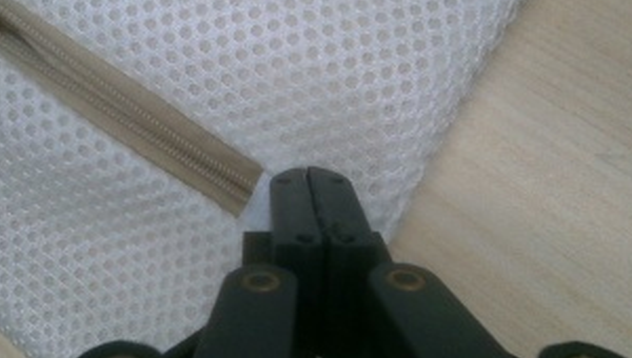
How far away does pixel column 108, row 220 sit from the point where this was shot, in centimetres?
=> 11.5 centimetres
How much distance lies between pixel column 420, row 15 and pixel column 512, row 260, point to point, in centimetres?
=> 6.2 centimetres
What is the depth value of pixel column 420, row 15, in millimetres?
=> 114 millimetres
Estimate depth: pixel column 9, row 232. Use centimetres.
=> 11.7 centimetres
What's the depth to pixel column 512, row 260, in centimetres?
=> 11.1 centimetres
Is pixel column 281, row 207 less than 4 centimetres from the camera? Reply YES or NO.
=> NO
